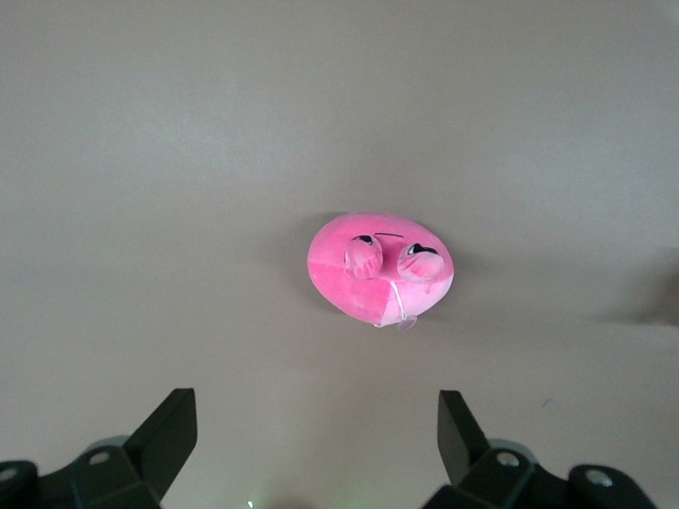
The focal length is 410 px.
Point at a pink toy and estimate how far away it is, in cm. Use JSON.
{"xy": [376, 264], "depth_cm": 45.0}
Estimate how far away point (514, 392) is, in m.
0.649
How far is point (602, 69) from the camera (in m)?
0.568
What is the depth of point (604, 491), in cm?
9.3
